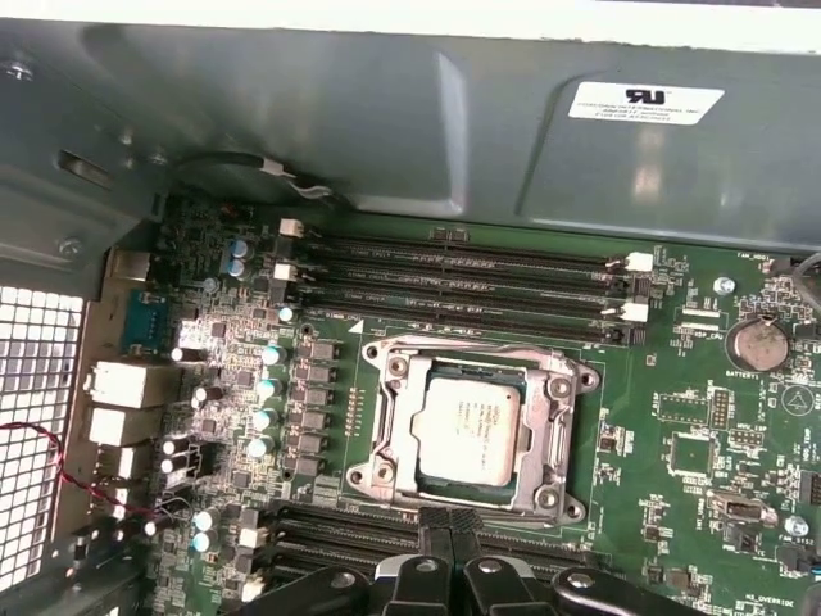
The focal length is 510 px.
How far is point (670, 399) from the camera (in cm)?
21.3
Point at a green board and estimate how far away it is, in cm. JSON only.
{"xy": [697, 424], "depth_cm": 21.1}
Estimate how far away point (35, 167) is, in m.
0.148
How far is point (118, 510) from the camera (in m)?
0.222
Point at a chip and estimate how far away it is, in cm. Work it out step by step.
Location: (466, 426)
Opposite edges: (413, 424), (514, 438)
Size in pixels = √((514 - 413)² + (438 - 424)²) = 102 px
Physical size ≈ 4.3 cm
Distance from the camera = focal length × physical size / size in pixels = 510 × 4.3 / 102 = 21.5 cm
